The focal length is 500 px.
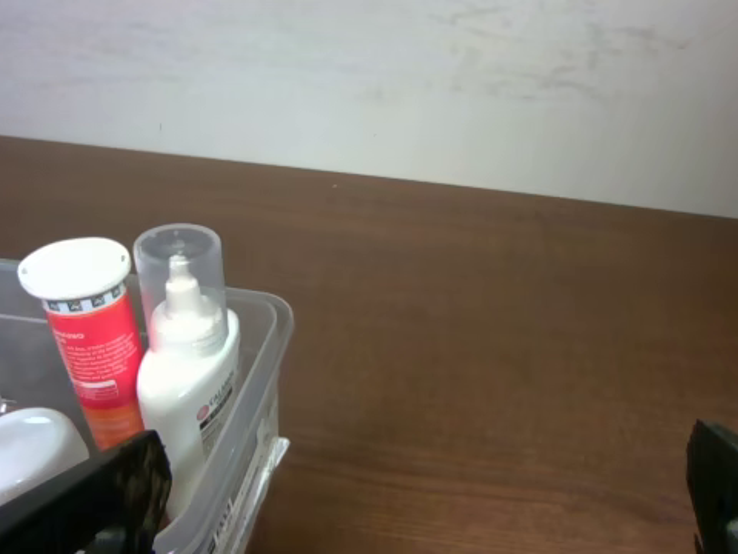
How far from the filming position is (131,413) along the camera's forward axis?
21.5 cm

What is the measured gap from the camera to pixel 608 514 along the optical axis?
0.854ft

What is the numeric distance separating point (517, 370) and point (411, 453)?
107 mm

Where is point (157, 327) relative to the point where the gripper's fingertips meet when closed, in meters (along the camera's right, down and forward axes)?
(-0.086, -0.016, 0.098)

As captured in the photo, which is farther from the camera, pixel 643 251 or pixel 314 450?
pixel 643 251

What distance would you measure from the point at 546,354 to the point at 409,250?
17.3 centimetres

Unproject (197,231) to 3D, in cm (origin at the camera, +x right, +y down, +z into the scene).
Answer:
(-6.5, -1.7, 19.7)

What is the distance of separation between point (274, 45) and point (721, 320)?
1.729ft

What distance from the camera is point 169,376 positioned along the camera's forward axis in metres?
0.20

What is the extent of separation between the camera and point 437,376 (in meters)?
0.34

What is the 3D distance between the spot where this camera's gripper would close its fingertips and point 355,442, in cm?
21.3

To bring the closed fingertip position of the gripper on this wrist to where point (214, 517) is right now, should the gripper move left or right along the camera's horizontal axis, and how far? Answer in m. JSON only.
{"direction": "left", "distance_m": 0.057}

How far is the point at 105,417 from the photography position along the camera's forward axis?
21.3cm

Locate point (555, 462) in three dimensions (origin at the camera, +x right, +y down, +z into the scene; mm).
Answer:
(111, 110, 287)

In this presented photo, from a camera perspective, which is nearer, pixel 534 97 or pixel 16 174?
pixel 534 97

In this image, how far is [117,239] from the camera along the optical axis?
1.567 feet

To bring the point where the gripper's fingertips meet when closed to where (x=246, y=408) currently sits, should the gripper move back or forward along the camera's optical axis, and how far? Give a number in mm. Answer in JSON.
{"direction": "forward", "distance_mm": 98}

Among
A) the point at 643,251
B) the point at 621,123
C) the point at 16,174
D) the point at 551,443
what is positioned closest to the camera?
the point at 551,443

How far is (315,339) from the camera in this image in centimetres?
37.3

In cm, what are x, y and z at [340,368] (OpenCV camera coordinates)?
(-1.9, 6.3, 34.7)

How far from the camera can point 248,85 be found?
58.9 cm

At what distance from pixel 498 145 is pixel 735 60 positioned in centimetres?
25.6

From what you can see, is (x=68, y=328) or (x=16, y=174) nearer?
(x=68, y=328)

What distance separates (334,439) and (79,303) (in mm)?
168

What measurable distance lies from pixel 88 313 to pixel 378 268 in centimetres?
29.2

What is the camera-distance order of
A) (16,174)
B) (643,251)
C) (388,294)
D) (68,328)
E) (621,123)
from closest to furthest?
(68,328), (388,294), (643,251), (621,123), (16,174)

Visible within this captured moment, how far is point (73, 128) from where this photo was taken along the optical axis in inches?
25.65
